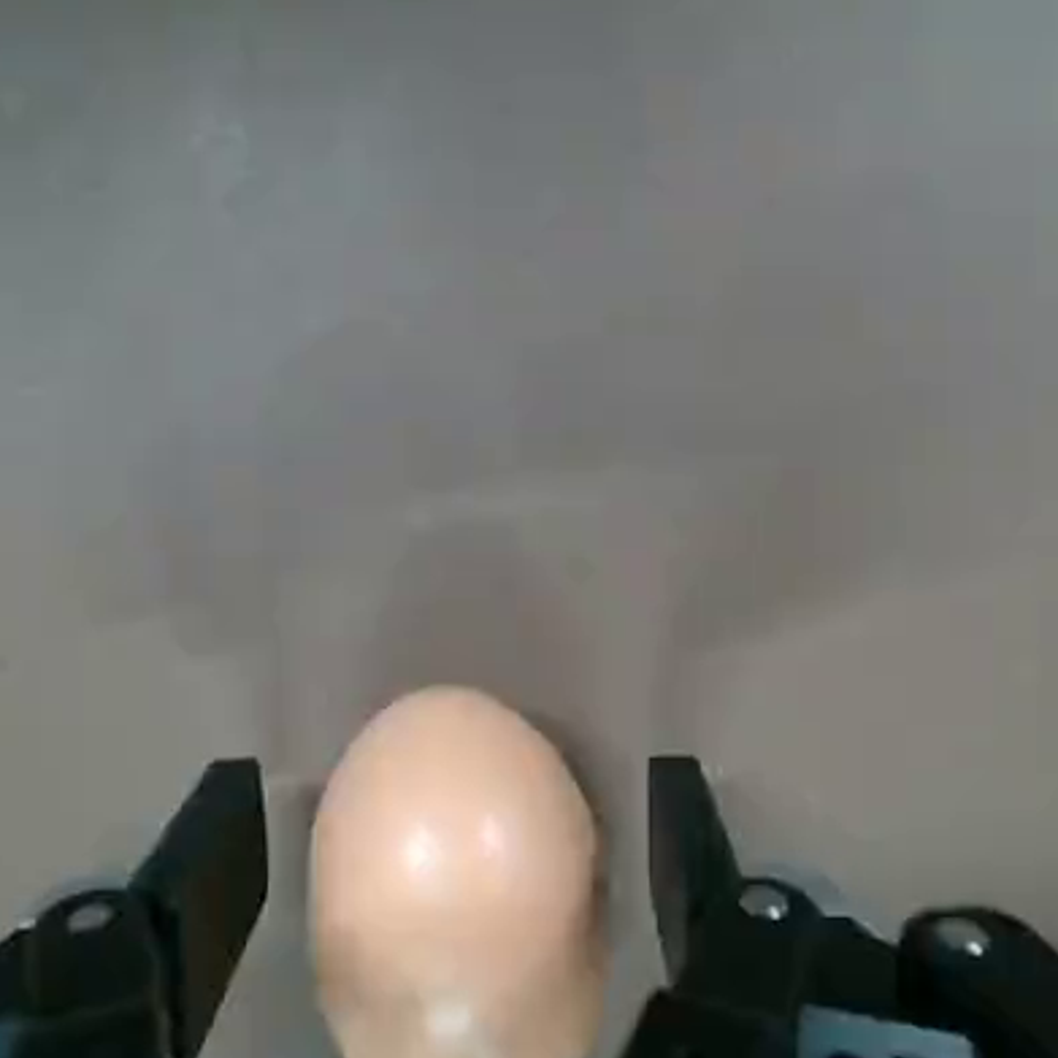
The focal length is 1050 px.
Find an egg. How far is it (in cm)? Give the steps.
Position in the image: (453, 910)
Endpoints: (312, 879), (596, 879)
Span in pixels = 596 - 312 = 284 px
Real span ~ 3.8 cm
Depth = focal length * real span / span in pixels = 1050 * 3.8 / 284 = 14.0 cm
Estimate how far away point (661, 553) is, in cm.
17.4
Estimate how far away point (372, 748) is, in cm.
14.2
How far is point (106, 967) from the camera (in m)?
0.096
